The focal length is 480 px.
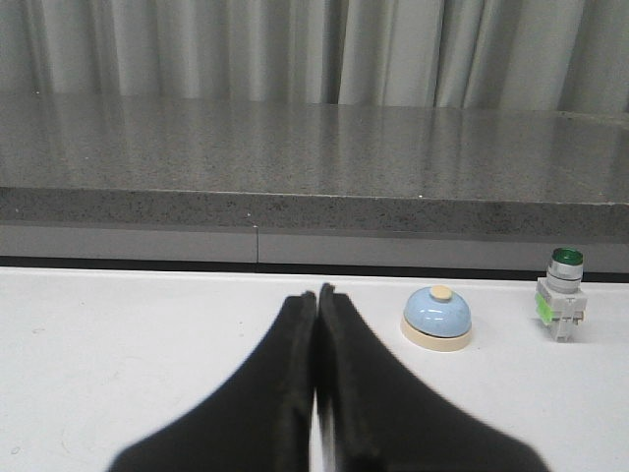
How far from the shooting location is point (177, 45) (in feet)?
3.493

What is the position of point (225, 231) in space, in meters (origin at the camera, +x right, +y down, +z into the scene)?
(-0.099, 0.019, 0.533)

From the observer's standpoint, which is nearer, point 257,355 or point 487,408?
point 257,355

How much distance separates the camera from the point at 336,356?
88 mm

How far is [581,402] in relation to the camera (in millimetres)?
370

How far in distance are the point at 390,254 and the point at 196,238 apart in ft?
0.720

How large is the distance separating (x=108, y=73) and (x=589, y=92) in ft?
3.698

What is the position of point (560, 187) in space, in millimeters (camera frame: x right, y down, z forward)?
(279, -31, 552)

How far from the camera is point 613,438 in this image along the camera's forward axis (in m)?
0.338

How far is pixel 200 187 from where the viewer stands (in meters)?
0.520

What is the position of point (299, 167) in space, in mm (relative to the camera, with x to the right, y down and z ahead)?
(-20, -58, 602)

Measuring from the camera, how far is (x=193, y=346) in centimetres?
42.0

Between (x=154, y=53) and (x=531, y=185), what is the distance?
880 millimetres

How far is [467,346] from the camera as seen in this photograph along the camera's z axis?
0.432 meters

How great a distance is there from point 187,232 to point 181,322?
0.115 meters

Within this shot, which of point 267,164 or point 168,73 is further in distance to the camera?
point 168,73

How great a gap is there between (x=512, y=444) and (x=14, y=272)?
0.587 m

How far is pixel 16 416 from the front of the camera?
0.341 m

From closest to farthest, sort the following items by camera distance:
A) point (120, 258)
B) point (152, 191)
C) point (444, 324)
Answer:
point (444, 324) < point (152, 191) < point (120, 258)

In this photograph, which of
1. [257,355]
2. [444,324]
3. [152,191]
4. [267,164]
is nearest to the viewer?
[257,355]

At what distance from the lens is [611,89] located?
3.694ft

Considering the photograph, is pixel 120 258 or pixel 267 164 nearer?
pixel 120 258

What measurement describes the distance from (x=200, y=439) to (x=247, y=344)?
1.238 ft
